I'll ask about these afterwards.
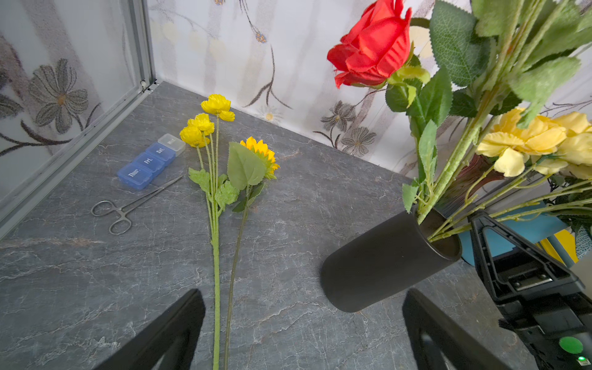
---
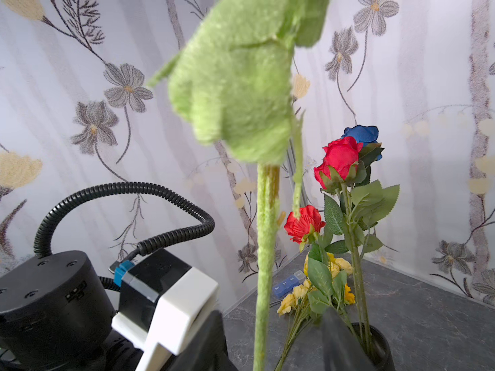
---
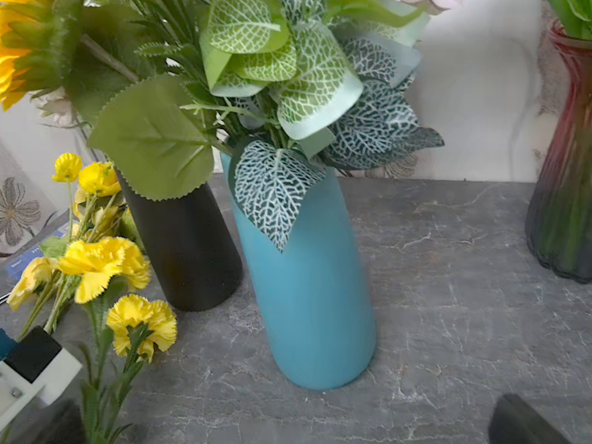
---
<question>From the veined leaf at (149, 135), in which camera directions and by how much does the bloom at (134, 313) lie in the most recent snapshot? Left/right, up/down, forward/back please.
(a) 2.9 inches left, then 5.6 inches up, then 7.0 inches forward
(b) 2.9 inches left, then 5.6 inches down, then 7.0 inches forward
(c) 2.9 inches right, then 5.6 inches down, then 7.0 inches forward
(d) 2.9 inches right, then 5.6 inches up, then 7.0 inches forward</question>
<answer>b</answer>
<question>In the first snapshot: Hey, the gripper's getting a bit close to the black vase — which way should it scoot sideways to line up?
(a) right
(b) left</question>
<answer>a</answer>
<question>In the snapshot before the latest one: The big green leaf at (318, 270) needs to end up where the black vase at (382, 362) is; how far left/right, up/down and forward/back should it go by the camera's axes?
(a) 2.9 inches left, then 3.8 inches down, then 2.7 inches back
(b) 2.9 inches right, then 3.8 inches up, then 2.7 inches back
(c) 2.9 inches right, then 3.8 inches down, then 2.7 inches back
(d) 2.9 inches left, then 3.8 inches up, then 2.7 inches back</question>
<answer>c</answer>
